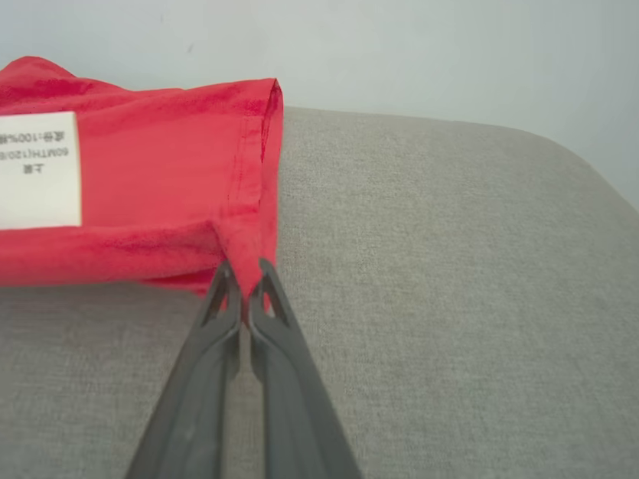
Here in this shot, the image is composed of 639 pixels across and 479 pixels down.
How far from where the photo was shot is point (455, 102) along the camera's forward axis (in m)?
0.528

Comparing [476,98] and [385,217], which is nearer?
[385,217]

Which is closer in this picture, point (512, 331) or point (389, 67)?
point (512, 331)

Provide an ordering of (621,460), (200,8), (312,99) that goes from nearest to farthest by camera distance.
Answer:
(621,460), (200,8), (312,99)

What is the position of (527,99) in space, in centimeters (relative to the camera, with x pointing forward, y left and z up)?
(53.4, -27.1, 18.5)

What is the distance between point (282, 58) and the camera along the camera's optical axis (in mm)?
464

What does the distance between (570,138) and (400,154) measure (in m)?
0.401

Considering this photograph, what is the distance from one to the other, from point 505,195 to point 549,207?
0.109 feet

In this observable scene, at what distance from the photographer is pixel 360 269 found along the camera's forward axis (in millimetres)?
212

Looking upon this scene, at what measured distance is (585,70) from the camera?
1.677 ft

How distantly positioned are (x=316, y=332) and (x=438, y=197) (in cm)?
14.7

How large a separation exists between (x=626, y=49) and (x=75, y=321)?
648 mm

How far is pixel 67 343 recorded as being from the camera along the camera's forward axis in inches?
5.75

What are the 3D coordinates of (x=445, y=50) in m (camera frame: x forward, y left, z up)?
(0.477, -0.151, 0.230)

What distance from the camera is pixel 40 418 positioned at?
0.417 ft

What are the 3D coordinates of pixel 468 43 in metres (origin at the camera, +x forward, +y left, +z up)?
(0.475, -0.178, 0.236)

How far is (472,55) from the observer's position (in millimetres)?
485

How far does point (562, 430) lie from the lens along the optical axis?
180 millimetres

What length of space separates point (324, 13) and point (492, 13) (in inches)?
7.58

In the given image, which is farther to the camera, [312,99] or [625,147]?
[625,147]

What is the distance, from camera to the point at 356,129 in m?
0.337

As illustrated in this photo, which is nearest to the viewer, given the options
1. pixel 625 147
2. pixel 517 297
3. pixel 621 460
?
pixel 621 460
